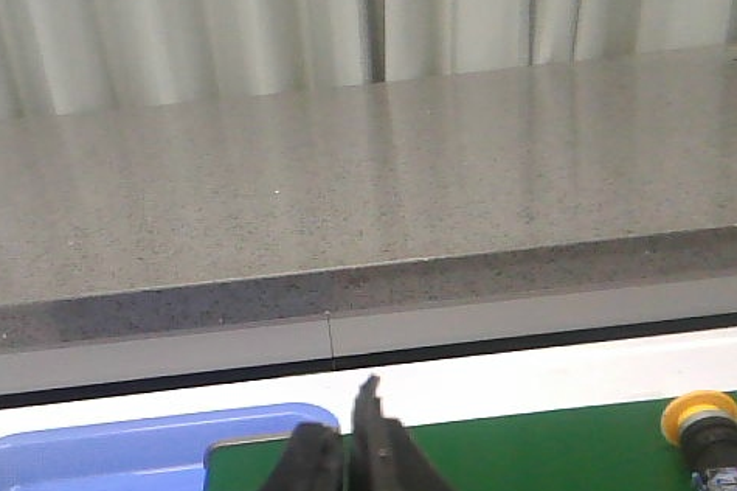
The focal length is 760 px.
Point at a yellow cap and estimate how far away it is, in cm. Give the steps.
Pixel: (695, 401)
Edges: (661, 427), (732, 399)
Size in the image = √((732 - 661)² + (427 - 399)²) = 76 px
Actual size ≈ 4.0 cm
Depth = focal length × actual size / size in the image = 760 × 4.0 / 76 = 40.0 cm
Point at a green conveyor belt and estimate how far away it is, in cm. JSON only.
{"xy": [585, 490], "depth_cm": 39.4}
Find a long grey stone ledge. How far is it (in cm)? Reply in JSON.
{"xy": [678, 165], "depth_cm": 73.2}
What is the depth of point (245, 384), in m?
0.63
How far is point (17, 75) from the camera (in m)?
1.14
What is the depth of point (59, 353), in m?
0.62
